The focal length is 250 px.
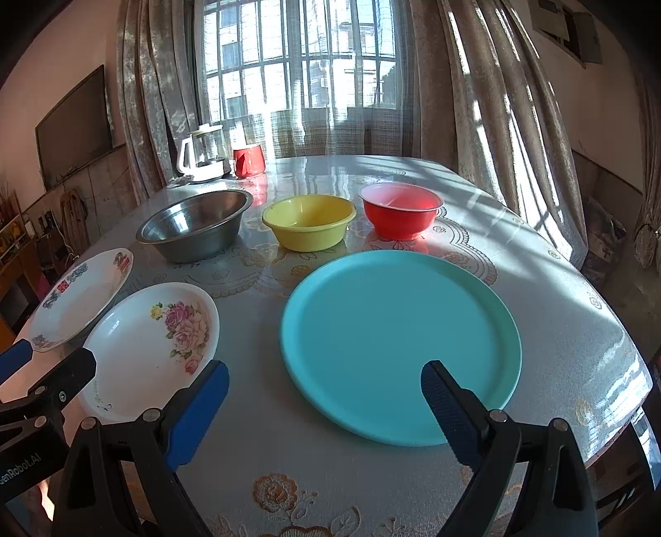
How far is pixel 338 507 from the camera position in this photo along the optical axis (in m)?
0.102

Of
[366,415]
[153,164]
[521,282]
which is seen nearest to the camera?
[366,415]

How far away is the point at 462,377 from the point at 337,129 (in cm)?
111.3

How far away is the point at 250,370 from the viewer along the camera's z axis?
17.9cm

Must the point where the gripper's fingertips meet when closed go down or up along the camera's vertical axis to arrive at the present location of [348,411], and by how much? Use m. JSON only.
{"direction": "down", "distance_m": 0.041}

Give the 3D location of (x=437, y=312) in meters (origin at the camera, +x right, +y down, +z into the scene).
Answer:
(0.101, 0.021, 0.213)

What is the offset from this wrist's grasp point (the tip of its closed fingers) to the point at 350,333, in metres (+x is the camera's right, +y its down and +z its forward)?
(0.020, -0.001, 0.072)

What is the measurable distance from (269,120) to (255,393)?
3.841 ft

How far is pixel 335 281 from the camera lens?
0.820ft

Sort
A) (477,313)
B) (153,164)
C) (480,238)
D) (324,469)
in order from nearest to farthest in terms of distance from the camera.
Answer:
1. (324,469)
2. (477,313)
3. (480,238)
4. (153,164)

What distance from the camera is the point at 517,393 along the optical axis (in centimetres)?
14.2

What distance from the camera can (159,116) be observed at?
0.757 meters

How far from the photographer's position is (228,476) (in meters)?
0.116

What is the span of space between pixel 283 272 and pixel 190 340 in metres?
0.123

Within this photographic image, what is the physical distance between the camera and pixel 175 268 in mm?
294

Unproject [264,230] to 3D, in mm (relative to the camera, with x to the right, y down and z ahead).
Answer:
(-88, -86, 360)

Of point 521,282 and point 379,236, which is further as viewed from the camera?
point 379,236

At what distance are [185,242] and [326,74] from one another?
1.079 metres

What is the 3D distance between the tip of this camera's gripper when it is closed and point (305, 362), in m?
0.055

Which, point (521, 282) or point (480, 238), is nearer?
point (521, 282)

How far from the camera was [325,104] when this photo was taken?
91.9 centimetres

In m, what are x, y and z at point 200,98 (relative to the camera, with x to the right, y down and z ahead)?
(-0.563, -0.867, 0.810)

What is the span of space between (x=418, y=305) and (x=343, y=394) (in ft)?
0.361

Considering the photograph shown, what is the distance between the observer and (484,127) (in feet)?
2.216

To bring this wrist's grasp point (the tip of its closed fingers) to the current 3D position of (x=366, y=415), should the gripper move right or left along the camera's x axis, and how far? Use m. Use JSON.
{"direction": "right", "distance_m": 0.025}

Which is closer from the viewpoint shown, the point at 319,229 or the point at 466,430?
the point at 466,430

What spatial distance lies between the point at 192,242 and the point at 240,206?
0.329 ft
